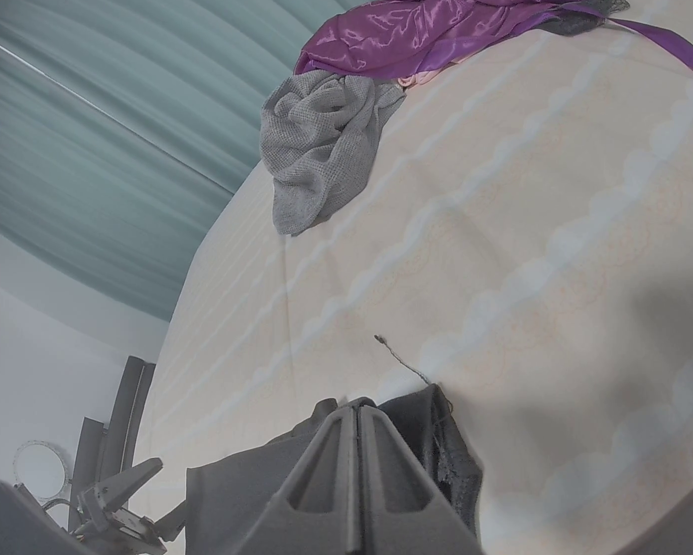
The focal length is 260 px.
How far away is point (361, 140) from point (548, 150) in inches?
7.23

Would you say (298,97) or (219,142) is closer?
(298,97)

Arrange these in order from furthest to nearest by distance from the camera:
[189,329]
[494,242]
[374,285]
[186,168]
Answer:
[186,168] > [189,329] > [374,285] > [494,242]

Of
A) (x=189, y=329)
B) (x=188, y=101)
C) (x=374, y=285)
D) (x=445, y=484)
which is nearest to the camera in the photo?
(x=445, y=484)

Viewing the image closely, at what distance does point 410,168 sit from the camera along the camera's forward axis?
0.661 ft

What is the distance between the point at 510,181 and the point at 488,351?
0.314ft

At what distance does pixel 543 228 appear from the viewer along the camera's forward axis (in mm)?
102

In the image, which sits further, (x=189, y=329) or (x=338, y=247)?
(x=189, y=329)

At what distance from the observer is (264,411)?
0.200 m

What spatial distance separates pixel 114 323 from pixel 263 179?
2275mm

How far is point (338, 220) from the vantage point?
249 millimetres

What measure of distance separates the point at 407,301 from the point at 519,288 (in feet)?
0.202

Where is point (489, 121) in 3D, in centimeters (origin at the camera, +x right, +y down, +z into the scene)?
(10.5, -11.5, 15.7)

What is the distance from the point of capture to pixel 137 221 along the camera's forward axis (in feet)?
4.966

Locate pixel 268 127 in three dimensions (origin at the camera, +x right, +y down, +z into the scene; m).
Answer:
(-0.086, -0.164, 0.254)

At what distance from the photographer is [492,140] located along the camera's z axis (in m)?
0.148

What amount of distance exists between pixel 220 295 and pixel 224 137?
1.239 meters

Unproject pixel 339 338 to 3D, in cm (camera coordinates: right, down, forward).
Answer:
(-0.5, 4.2, 17.4)

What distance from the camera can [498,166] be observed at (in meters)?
0.136

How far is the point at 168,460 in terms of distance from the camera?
1.165ft

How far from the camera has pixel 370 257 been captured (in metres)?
0.188

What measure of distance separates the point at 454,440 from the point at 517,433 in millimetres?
25

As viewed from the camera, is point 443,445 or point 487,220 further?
point 487,220
